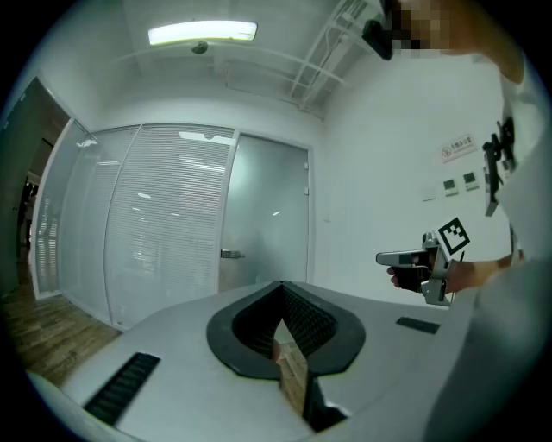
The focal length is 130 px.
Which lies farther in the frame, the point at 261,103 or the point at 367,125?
the point at 261,103

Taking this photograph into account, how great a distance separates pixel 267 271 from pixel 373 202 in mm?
1075

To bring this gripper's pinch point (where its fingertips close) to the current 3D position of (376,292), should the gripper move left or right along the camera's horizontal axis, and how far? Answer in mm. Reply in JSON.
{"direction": "right", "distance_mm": 717}

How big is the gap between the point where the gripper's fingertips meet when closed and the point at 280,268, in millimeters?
1161

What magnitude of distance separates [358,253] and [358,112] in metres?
1.394

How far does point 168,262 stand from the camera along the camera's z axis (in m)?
0.889

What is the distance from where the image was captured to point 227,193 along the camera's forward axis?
1.120 meters

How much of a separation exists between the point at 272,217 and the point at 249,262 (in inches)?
18.34

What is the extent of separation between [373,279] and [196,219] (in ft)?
4.857

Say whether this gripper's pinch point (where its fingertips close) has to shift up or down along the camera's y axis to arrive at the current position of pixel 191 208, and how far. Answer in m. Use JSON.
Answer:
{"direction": "up", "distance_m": 0.147}

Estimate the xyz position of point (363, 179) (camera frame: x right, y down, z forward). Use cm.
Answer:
(74.9, -34.9, 98.0)

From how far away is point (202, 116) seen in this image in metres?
1.095

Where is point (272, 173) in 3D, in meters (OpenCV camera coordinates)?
(-0.048, -0.472, 1.281)

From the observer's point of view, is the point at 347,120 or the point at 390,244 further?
the point at 347,120

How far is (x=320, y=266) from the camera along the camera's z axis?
49.14 inches

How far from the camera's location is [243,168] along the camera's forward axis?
1199mm

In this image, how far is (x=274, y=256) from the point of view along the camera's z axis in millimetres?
1190

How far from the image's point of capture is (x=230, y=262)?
1.072 m

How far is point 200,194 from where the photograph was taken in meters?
1.031

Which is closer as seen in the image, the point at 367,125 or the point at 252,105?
the point at 367,125

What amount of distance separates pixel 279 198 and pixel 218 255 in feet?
2.522

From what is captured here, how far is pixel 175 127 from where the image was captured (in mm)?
993

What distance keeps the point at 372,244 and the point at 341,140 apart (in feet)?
3.786

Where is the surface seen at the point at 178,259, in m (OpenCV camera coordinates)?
(-0.824, 0.337, 0.921)

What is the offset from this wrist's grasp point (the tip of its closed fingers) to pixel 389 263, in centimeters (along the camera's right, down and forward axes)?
(21.7, 3.6, 9.6)
